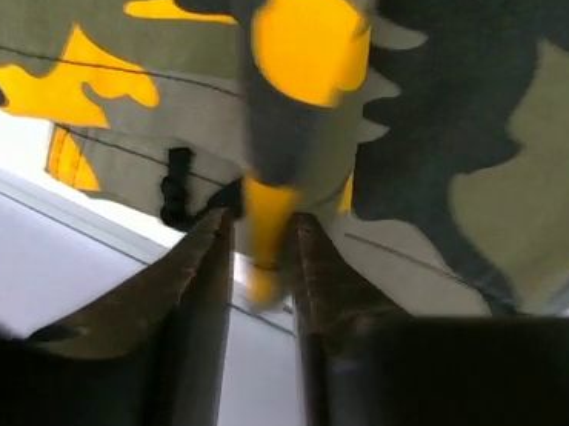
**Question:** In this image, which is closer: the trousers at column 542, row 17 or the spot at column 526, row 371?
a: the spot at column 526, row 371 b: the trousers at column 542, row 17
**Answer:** a

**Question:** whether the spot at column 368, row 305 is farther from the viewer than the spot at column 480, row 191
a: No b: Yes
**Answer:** a

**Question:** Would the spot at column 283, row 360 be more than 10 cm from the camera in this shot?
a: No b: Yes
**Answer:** b

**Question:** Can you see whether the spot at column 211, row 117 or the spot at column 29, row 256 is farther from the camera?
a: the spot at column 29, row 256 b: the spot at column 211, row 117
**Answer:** a

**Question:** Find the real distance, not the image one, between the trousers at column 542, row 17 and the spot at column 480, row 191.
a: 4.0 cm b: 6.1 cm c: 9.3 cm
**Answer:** b

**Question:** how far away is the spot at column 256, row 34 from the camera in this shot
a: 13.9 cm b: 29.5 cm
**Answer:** a

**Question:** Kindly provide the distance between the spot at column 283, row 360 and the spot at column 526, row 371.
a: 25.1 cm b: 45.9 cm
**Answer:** a

